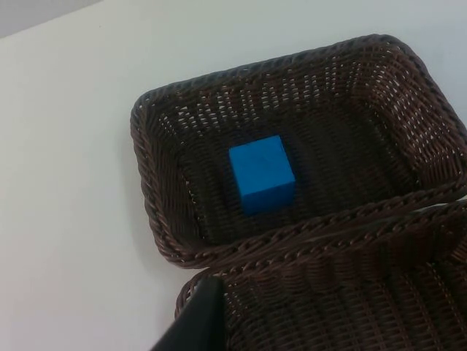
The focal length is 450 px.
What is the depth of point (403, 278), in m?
0.40
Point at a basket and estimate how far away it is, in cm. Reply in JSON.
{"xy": [372, 134], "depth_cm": 47.5}
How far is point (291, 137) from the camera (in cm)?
47.7
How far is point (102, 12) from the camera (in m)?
0.59
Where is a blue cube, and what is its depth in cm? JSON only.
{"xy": [265, 178], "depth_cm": 39.4}
